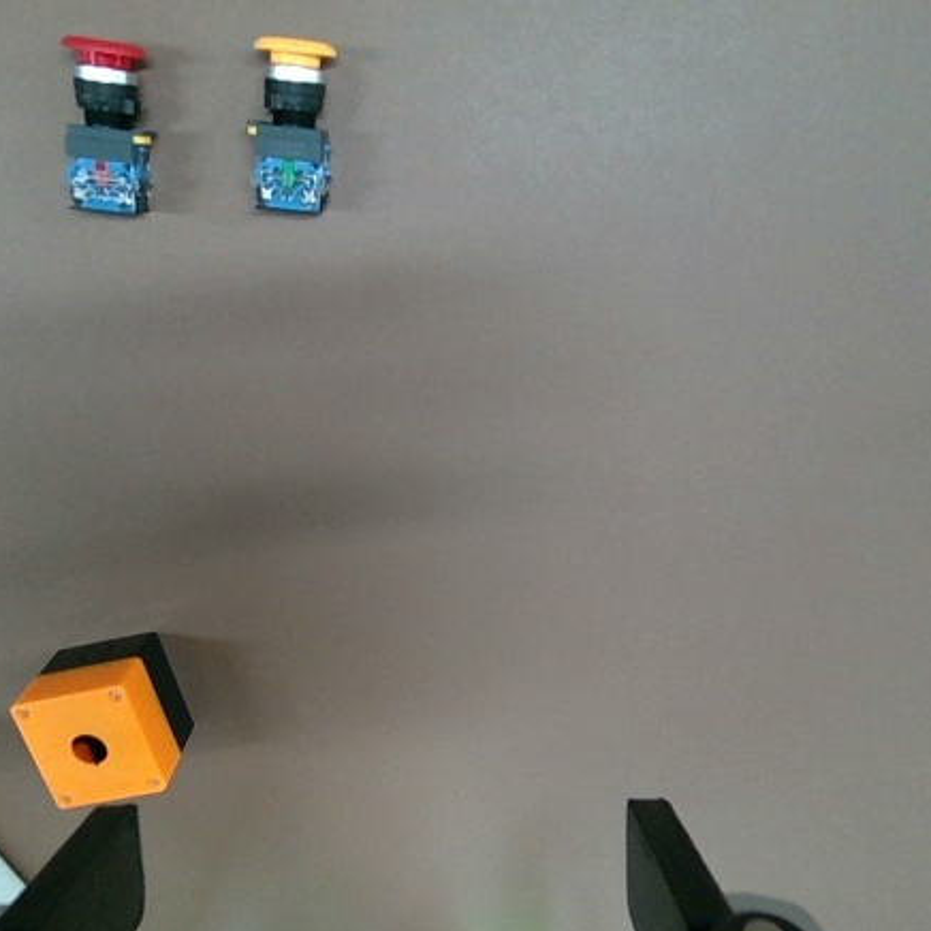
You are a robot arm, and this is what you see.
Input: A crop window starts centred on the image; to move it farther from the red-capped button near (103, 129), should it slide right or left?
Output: Right.
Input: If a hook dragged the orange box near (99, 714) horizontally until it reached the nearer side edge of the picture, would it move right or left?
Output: Left.
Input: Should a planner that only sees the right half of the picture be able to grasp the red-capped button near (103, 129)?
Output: No.
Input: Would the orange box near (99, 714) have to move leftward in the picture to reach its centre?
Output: No.
